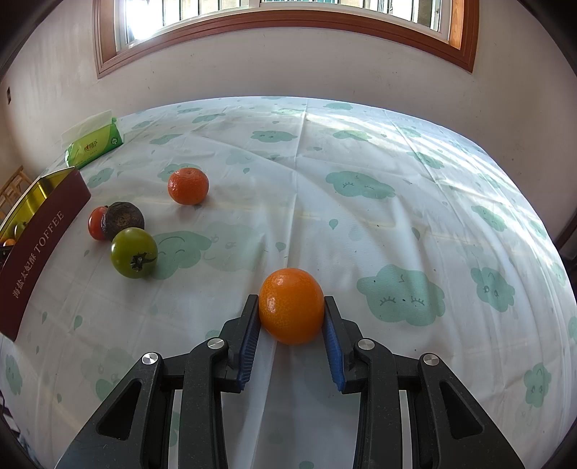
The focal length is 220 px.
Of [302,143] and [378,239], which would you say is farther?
[302,143]

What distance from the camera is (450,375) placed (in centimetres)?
5.2

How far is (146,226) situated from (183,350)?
0.120 metres

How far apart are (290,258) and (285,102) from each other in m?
0.416

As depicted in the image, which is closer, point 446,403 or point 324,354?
point 446,403

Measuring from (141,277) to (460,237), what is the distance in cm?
27.6

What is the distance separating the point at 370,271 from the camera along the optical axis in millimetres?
144

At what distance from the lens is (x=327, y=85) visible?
0.580 m

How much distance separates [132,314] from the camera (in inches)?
4.65

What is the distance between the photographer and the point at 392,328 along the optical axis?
11.8cm

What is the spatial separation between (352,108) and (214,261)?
45.3 cm

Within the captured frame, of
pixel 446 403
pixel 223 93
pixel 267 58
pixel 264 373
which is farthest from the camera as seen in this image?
pixel 223 93

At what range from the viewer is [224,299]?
130 mm

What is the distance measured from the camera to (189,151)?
0.259 meters

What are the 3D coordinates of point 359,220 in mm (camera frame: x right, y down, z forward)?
(56, -19, 174)

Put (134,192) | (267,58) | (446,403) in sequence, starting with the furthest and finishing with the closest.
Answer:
1. (267,58)
2. (134,192)
3. (446,403)

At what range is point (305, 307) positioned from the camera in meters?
0.100

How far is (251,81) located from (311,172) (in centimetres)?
62.7

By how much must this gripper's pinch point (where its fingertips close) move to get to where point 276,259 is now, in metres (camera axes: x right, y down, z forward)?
(-0.010, -0.026, 0.021)

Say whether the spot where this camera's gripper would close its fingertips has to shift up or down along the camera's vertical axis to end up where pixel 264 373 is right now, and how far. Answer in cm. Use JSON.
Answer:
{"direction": "down", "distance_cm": 3.1}

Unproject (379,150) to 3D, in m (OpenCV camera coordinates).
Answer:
(0.125, -0.131, 0.272)

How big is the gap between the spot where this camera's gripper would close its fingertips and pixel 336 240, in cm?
6.1

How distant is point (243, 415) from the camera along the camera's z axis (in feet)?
0.285

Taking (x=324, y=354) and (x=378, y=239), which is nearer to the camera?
(x=324, y=354)

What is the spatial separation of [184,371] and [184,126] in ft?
1.328

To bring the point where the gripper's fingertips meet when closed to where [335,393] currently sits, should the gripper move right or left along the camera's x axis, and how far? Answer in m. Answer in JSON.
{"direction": "right", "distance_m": 0.023}

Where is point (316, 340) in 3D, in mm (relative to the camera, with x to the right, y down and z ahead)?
(15, 53, 115)
